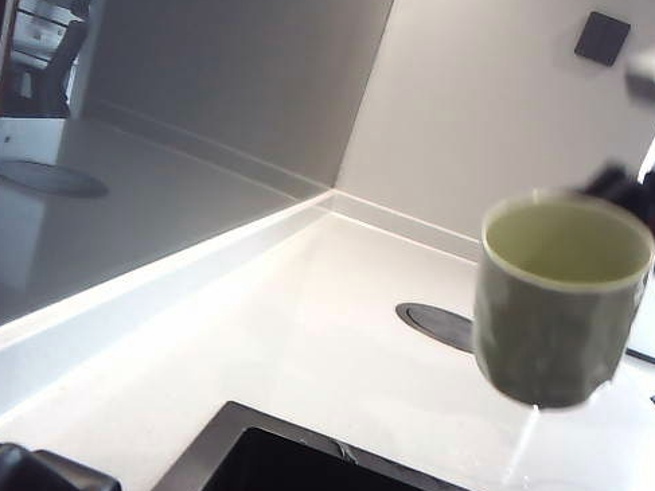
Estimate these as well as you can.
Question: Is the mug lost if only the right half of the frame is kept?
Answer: no

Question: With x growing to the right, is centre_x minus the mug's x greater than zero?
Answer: no

